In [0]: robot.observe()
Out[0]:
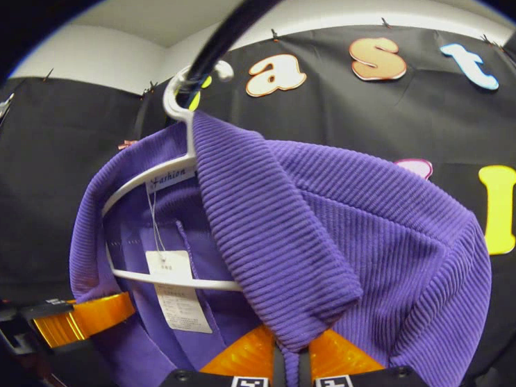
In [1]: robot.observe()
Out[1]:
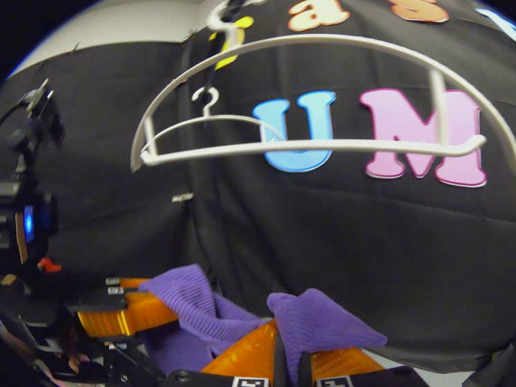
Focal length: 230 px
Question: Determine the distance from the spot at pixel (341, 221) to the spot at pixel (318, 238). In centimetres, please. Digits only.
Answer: 10.9

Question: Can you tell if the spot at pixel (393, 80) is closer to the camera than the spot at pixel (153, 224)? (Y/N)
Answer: Y

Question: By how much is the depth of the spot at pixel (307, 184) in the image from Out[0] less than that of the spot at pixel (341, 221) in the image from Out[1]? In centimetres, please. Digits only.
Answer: 51.4

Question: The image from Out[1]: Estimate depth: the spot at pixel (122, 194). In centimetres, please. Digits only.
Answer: 83.5

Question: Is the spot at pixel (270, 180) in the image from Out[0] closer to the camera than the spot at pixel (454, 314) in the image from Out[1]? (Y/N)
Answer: Y

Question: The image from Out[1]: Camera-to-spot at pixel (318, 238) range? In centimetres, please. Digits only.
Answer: 68.7

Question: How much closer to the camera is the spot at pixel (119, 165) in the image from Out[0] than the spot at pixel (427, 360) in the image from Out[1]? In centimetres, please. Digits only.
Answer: 25.6

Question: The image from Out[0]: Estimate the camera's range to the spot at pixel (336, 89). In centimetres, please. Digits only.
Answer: 58.0

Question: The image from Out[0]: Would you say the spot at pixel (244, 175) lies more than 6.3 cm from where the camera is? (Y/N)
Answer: Y

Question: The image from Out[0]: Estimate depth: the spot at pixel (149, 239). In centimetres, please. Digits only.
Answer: 16.6

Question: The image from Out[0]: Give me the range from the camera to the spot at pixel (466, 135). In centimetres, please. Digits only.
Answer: 37.9

